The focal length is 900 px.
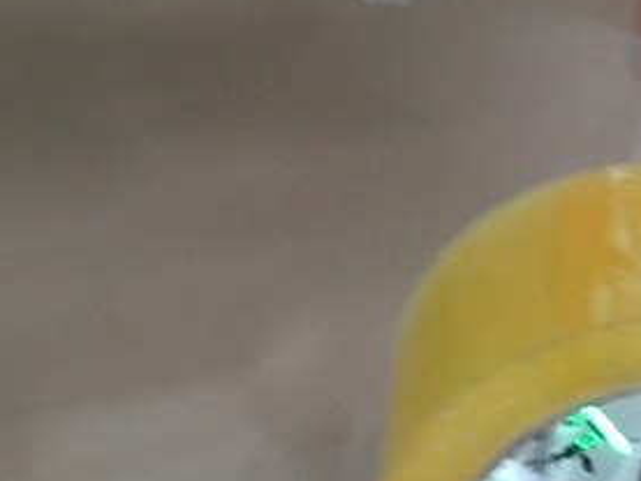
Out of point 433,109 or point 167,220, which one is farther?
point 433,109

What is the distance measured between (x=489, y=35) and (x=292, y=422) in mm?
361

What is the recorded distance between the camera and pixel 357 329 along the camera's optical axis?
0.750m

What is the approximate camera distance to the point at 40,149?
541mm

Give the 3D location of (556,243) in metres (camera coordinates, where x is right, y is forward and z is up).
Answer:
(0.060, 0.223, -0.001)

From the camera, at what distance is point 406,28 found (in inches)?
24.21

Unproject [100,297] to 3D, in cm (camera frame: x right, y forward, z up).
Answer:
(-14.2, 61.3, -3.8)

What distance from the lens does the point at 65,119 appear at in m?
0.538

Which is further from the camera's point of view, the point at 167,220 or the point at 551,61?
the point at 551,61

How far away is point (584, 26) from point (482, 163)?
0.439ft

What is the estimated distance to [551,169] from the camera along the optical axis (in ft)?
2.497

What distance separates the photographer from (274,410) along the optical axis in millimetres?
754

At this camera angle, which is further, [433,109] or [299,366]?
[299,366]

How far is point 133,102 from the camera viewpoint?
55.2 cm

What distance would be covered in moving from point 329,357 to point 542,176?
0.239 metres

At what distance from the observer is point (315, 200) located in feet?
2.156

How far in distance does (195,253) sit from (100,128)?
118 mm

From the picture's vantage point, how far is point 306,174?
0.641 metres

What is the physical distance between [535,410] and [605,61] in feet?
1.909

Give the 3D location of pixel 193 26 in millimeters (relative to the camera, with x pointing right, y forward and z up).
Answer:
(-72, 544, 125)

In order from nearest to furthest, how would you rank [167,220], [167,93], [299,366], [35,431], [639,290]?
[639,290] < [167,93] < [167,220] < [35,431] < [299,366]

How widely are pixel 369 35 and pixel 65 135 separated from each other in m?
0.203

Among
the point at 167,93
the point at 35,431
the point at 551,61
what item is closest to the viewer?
the point at 167,93
